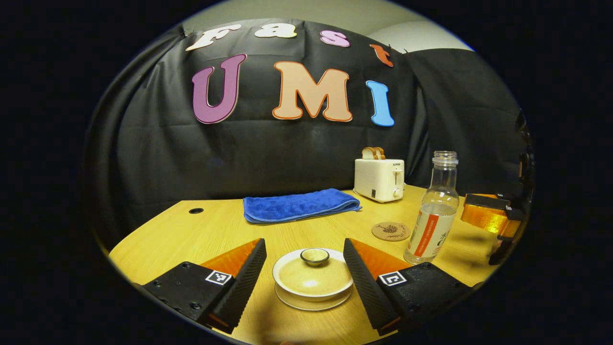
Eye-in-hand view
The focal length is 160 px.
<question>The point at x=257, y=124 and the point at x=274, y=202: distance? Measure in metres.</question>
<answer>I'd say 0.338 m.</answer>
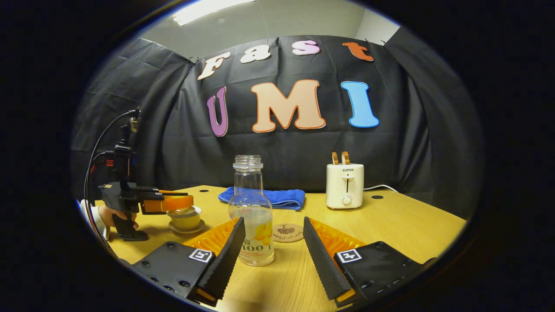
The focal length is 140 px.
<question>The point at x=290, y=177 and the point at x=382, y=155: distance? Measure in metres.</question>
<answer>I'd say 0.437 m.</answer>
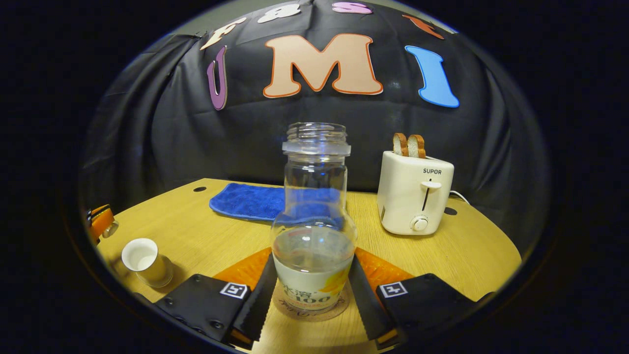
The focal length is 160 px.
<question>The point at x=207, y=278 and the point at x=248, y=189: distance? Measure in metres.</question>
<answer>I'd say 0.378 m.</answer>
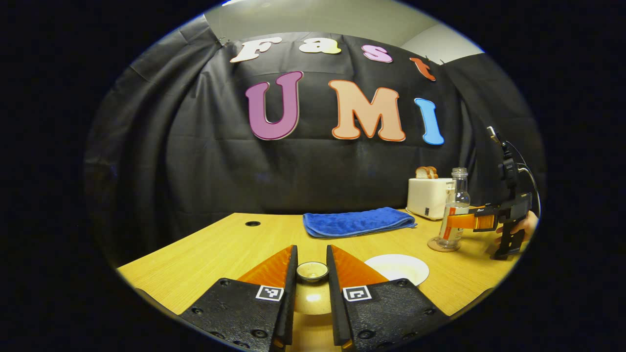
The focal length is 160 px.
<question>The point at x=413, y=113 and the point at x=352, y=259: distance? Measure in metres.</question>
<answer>I'd say 0.789 m.</answer>
